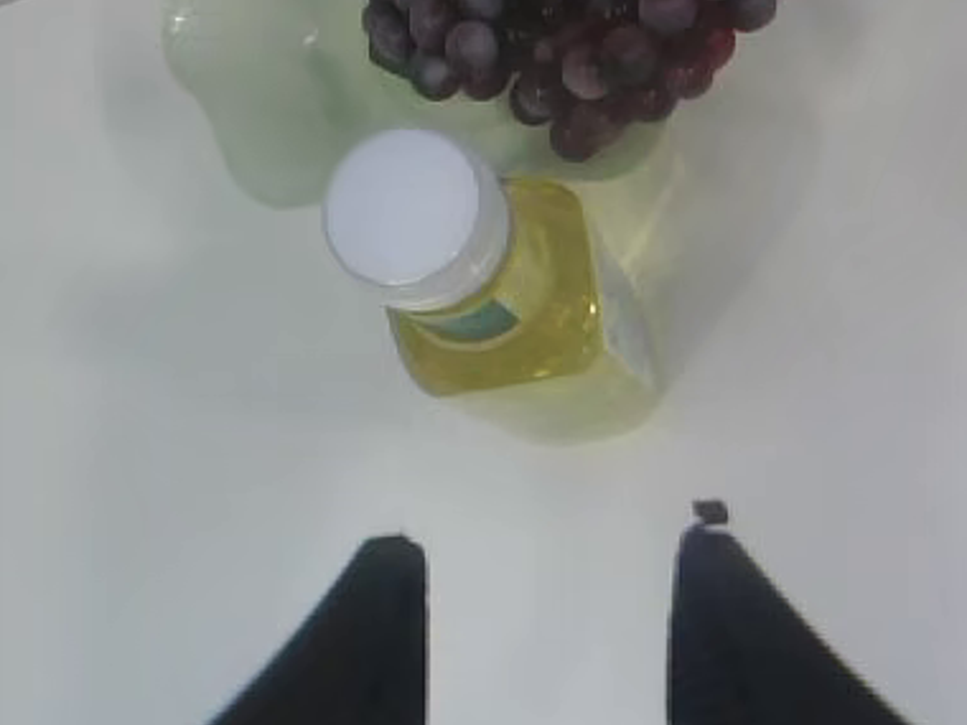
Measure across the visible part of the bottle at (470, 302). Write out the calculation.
Physical span ≈ 6.3 cm
Opposite edges: (397, 349), (588, 227)
Span in the image = √((588 - 397)² + (349 - 227)²) = 227 px
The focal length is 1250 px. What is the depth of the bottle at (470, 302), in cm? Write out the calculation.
Distance = focal length · physical span / span in the image = 1250 · 6.3 / 227 = 34.7 cm
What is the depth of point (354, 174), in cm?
28.5
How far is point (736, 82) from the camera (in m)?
0.487
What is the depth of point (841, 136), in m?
0.471
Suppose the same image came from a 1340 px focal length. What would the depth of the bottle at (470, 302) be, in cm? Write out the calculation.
Distance = focal length · physical span / span in the image = 1340 · 6.3 / 227 = 37.2 cm
